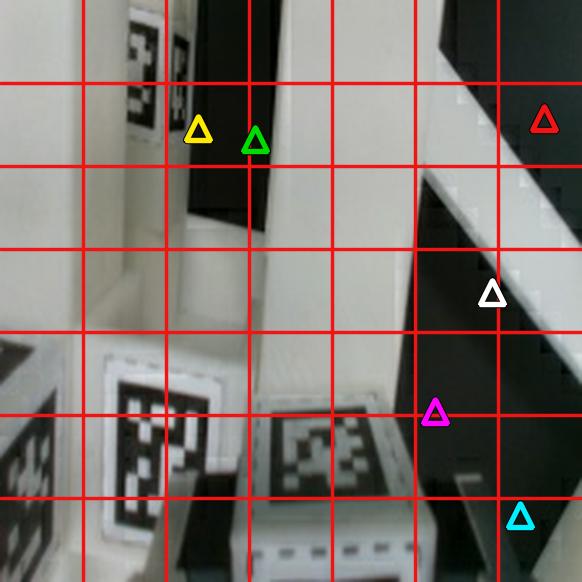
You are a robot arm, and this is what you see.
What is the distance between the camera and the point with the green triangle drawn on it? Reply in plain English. The camera's distance to the point with the green triangle drawn on it comes out to 18.2 centimetres.
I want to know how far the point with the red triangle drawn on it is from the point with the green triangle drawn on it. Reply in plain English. The point with the red triangle drawn on it and the point with the green triangle drawn on it are 12.6 centimetres apart.
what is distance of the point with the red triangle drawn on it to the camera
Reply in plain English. In camera coordinates, the point with the red triangle drawn on it has a depth of 17.9 centimetres.
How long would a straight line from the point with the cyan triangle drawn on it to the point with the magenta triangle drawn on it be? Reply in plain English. A string stretched from the point with the cyan triangle drawn on it to the point with the magenta triangle drawn on it would measure 5.4 centimetres.
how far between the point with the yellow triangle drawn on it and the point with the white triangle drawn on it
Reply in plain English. Between the point with the yellow triangle drawn on it and the point with the white triangle drawn on it, the distance is 14.0 centimetres.
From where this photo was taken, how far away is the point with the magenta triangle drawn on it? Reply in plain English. The camera is separated from the point with the magenta triangle drawn on it by 19.7 centimetres.
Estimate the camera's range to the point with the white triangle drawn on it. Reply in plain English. By my estimate, the point with the white triangle drawn on it is 19.0 centimetres from the camera.
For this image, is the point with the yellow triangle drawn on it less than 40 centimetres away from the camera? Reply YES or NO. YES
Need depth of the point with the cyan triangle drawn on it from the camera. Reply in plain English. The range from the camera to the point with the cyan triangle drawn on it is 20.3 centimetres.
